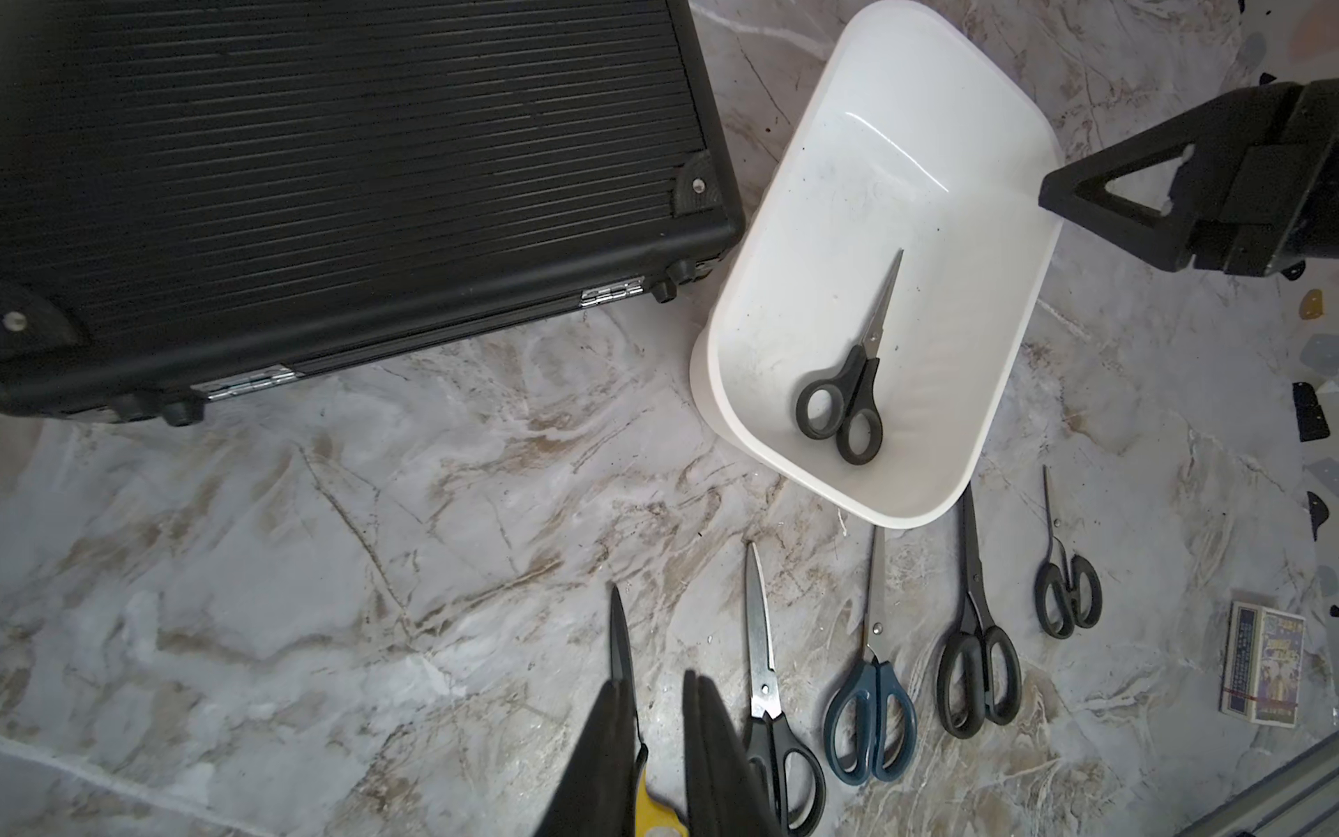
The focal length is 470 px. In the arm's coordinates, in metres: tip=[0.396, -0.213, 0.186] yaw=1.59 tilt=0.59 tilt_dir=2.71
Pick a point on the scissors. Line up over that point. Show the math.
Scissors: at (848, 388)
Going straight down, the gripper lands at: (577, 546)
Error right in the image ≈ 0.164 m
Error up in the image ≈ 0.085 m
Image right, in the arm's axes = (cos(yaw), sin(yaw)) = (cos(1.59), sin(1.59)) = (-0.019, 1.000)
Image up, in the arm's axes = (-sin(yaw), cos(yaw)) = (-1.000, -0.019)
Move = error right · image right + error up · image up = 0.164 · (-0.019, 1.000) + 0.085 · (-1.000, -0.019) = (-0.088, 0.162) m
Target = tip + move = (0.396, -0.213) + (-0.088, 0.162) = (0.308, -0.051) m
Distance to move = √((-0.088)² + 0.162²) = 0.184 m
Lined up before the move (within 0.02 m)? 0.184 ≥ 0.02, so no
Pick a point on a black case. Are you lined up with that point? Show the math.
Black case: at (300, 187)
Going straight down, the gripper lands at: (577, 546)
Error right in the image ≈ -0.109 m
Error up in the image ≈ 0.140 m
Image right, in the arm's axes = (cos(yaw), sin(yaw)) = (cos(1.59), sin(1.59)) = (-0.019, 1.000)
Image up, in the arm's axes = (-sin(yaw), cos(yaw)) = (-1.000, -0.019)
Move = error right · image right + error up · image up = -0.109 · (-0.019, 1.000) + 0.140 · (-1.000, -0.019) = (-0.138, -0.112) m
Target = tip + move = (0.396, -0.213) + (-0.138, -0.112) = (0.258, -0.325) m
Distance to move = √((-0.138)² + (-0.112)²) = 0.178 m
Lined up (within 0.02 m)? 0.178 ≥ 0.02, so no
